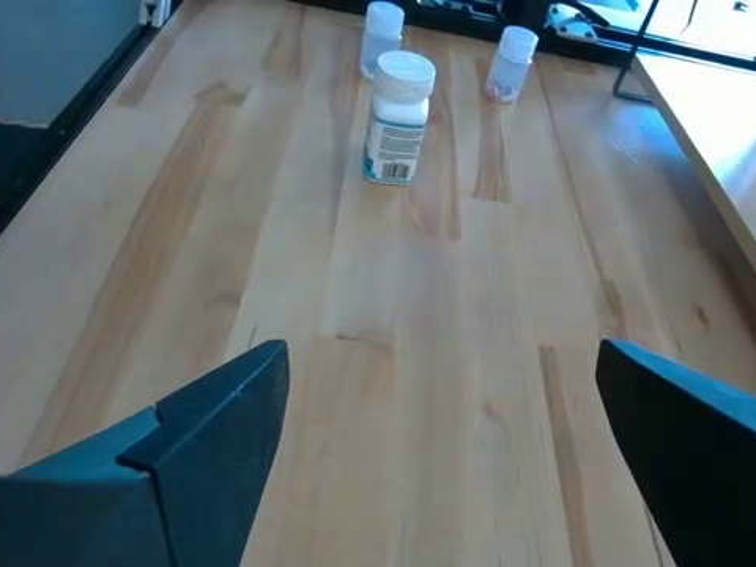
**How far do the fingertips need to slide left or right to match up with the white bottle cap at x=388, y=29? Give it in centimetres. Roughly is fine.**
left by 3 cm

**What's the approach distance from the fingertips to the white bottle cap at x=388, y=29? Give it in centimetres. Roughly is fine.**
about 39 cm

